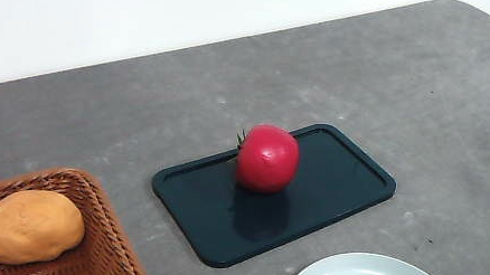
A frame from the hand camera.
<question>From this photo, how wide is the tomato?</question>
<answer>7.0cm or so.</answer>
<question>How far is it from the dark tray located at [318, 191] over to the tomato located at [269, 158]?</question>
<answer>Close to 8.4cm.</answer>
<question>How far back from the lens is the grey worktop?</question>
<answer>Somewhere near 84.1cm.</answer>
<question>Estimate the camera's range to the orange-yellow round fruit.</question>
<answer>44.1cm.</answer>
